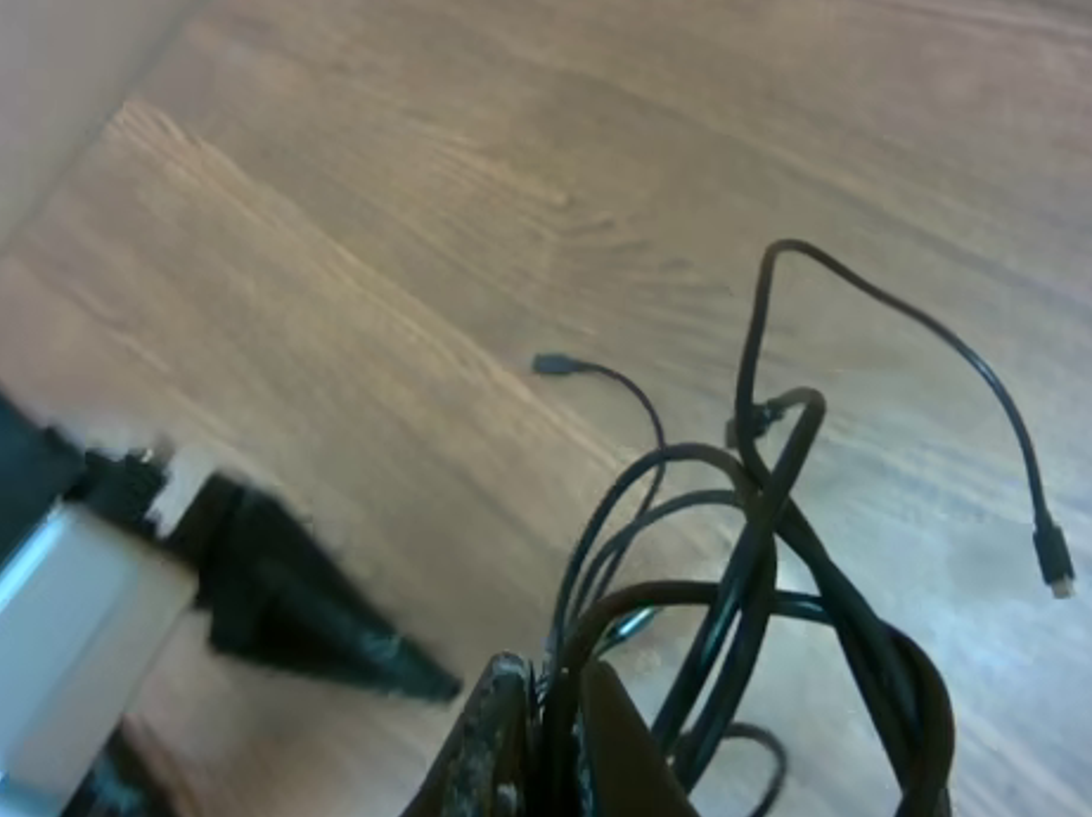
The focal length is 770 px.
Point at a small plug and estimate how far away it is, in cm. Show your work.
Pixel: (1055, 557)
Edges: (1044, 519), (1065, 597)
Size in pixels = sqrt((1065 - 1044)^2 + (597 - 519)^2) = 81 px
Real size: about 3.9 cm
Distance = focal length * real size / size in pixels = 770 * 3.9 / 81 = 37.1 cm
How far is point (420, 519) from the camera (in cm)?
50.3
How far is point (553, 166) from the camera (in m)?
0.546
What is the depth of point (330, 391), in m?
0.554
